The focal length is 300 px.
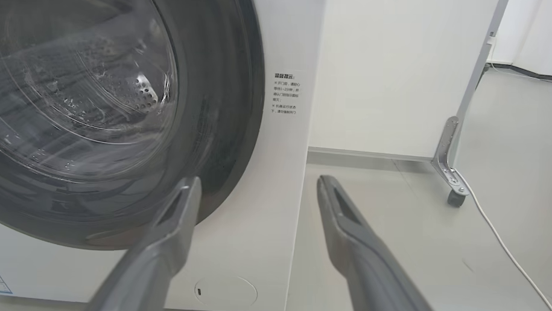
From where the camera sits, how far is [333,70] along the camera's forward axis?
975mm

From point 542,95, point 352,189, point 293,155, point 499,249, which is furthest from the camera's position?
point 542,95

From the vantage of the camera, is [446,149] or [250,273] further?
[446,149]

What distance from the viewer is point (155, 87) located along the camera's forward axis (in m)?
0.39

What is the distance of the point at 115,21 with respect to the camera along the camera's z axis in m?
0.36

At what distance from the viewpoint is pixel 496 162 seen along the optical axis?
4.144ft

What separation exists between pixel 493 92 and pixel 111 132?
8.515ft

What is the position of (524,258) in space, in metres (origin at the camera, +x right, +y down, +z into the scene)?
(0.663, 0.274, 0.765)

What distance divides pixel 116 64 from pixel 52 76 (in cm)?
9.3

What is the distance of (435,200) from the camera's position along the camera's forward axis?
39.41 inches

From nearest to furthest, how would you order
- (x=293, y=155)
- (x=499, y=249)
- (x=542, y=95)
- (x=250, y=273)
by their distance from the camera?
(x=293, y=155), (x=250, y=273), (x=499, y=249), (x=542, y=95)

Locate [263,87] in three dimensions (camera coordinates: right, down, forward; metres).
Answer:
(-0.014, -0.076, 0.335)

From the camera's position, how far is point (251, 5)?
0.31 metres

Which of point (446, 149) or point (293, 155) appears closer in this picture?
point (293, 155)

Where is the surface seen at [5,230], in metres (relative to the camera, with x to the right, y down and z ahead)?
(-0.451, 0.124, 0.460)

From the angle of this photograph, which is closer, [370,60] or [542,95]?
[370,60]

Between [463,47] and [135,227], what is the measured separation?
100.7cm

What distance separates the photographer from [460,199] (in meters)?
0.96

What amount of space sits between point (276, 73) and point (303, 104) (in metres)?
0.05

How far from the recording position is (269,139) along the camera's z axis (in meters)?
0.39

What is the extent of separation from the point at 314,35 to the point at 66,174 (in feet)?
1.28

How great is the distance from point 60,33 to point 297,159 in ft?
1.12

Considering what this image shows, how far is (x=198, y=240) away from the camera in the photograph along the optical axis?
471 mm
